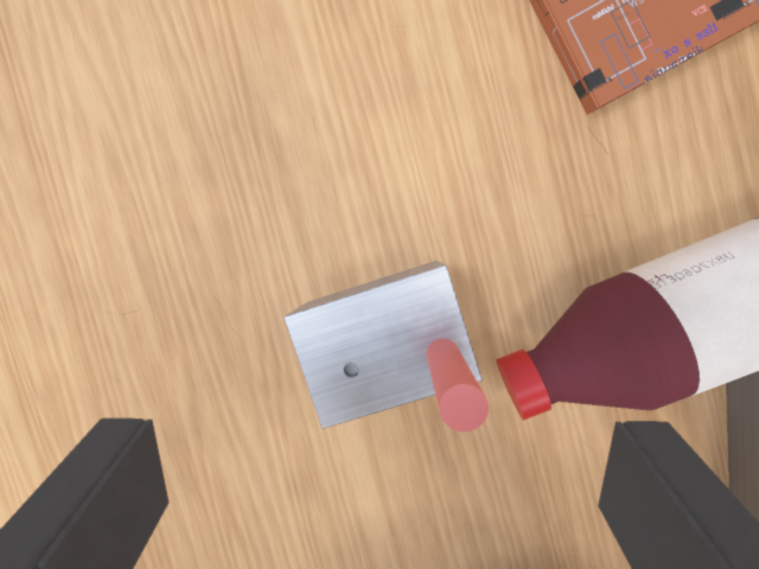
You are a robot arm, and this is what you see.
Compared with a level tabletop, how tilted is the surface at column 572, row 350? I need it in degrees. 45
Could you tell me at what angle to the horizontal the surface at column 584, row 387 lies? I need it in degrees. 31
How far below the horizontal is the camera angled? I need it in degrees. 85
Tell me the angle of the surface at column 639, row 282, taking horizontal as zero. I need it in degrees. 66
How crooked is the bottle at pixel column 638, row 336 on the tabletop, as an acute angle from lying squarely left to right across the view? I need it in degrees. 23
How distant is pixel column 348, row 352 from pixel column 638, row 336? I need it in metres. 0.12
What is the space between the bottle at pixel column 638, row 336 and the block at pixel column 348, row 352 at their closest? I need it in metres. 0.01
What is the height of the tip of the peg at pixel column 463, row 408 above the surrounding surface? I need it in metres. 0.07
